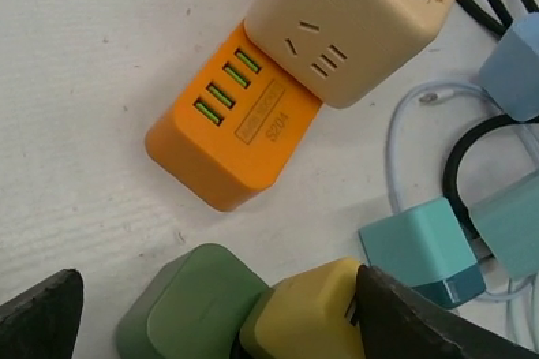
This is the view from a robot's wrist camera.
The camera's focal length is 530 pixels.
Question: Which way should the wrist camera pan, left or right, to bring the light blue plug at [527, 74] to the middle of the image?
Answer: Right

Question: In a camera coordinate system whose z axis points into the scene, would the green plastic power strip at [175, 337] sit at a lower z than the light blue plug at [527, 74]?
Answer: Yes

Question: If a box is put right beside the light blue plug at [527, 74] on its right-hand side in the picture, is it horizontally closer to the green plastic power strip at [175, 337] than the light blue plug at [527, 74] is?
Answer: No

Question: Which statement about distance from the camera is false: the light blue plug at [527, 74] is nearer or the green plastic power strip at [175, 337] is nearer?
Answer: The light blue plug is nearer

